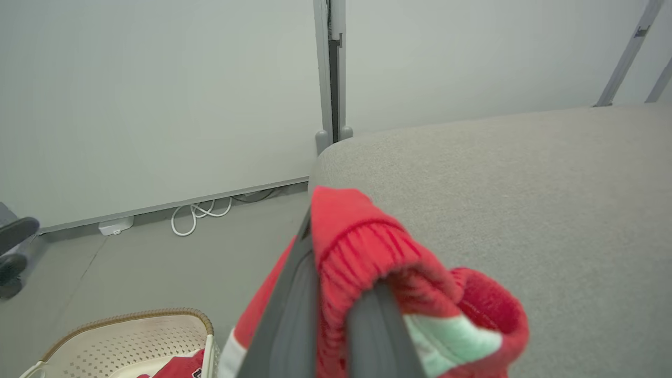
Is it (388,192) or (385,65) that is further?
(385,65)

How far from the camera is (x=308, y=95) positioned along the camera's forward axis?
72.7cm

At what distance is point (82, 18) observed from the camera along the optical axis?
500mm

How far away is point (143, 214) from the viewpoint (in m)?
0.898

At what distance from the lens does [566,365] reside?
19.1cm

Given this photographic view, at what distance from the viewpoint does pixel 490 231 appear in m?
0.292

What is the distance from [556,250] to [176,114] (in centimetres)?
80.7

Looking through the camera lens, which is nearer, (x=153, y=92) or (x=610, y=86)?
(x=153, y=92)

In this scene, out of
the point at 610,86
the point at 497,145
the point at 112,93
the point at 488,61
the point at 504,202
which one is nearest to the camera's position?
the point at 504,202

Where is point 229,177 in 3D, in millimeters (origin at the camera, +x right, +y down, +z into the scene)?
(-334, -29, 817)

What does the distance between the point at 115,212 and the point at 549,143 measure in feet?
3.701

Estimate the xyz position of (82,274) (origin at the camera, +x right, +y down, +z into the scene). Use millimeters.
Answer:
(-727, 255, 706)

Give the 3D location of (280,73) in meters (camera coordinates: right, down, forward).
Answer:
(-0.142, -0.298, 0.674)

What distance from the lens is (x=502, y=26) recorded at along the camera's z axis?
72.1 cm

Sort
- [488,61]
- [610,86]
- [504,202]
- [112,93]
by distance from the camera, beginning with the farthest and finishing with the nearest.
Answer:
1. [610,86]
2. [488,61]
3. [112,93]
4. [504,202]

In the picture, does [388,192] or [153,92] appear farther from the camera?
[153,92]

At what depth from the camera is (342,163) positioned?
459mm

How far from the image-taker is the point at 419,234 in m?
0.301

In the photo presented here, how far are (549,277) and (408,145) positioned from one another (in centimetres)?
28.8

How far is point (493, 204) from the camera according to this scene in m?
0.324

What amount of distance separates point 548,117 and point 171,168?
97.7 cm

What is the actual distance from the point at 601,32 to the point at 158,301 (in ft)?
5.174

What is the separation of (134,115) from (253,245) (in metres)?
0.466
